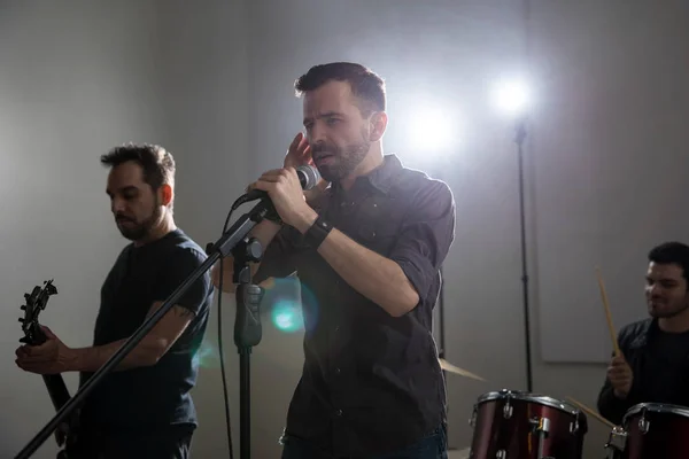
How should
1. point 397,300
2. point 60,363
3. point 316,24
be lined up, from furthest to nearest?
1. point 316,24
2. point 60,363
3. point 397,300

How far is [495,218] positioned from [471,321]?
58 cm

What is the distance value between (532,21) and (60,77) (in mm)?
2449

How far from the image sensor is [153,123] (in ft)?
11.2

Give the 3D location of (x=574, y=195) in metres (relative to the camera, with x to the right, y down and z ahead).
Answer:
(1.23, -0.18, 3.66)

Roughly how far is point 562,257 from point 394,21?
63.7 inches

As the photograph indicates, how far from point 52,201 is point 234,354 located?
1.26 metres

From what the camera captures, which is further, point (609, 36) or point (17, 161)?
point (609, 36)

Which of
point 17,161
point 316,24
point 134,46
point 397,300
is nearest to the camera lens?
point 397,300

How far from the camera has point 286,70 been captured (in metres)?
3.89

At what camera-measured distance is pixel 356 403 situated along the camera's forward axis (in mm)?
1441

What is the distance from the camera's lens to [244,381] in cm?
125

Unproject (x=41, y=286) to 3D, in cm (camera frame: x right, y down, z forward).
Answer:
(-119, 22, 269)

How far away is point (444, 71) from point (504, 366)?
5.44ft

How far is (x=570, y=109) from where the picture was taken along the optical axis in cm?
369

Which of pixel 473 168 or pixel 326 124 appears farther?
pixel 473 168

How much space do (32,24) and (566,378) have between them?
3.01m

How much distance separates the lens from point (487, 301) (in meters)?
3.71

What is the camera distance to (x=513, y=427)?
2596 mm

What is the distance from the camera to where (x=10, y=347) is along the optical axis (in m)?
2.53

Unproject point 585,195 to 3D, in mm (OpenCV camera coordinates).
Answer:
(1280, -180, 3641)

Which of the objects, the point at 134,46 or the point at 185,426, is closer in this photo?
the point at 185,426

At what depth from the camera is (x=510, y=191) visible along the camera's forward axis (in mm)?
3734
